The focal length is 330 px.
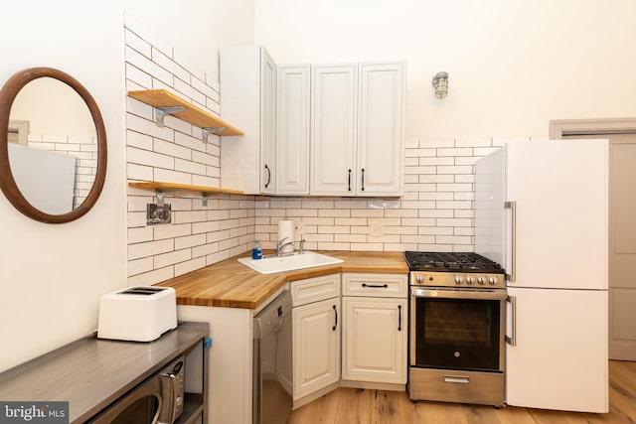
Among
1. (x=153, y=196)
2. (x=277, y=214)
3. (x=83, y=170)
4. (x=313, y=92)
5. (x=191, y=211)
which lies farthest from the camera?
(x=277, y=214)

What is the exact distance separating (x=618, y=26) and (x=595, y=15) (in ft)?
0.68

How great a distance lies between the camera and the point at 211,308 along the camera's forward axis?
156cm

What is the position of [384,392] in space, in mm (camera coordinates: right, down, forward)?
(489, 1340, 2467)

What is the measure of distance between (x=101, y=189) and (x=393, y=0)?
2.87 meters

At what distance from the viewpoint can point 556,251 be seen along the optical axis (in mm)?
2135

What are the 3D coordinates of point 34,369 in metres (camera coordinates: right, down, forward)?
(-0.92, 0.51, 1.08)

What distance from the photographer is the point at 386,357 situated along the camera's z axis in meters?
2.39

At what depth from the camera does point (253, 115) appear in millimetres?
2418

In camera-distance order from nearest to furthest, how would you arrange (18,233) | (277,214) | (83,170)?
1. (18,233)
2. (83,170)
3. (277,214)

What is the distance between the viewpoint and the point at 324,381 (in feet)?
7.66

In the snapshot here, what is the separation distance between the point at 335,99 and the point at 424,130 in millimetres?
898

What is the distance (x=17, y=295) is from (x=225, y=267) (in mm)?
1230

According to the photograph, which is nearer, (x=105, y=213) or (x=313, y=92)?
(x=105, y=213)

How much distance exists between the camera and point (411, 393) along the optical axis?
2.33m

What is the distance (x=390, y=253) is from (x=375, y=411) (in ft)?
4.04

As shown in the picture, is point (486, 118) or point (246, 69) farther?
point (486, 118)

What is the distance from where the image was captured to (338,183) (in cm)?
269

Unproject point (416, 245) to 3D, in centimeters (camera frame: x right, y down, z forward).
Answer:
(89, 30, 300)

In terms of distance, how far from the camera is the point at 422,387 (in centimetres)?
232

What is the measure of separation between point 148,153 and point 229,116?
2.87 ft

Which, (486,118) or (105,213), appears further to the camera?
(486,118)

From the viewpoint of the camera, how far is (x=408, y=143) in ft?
9.78
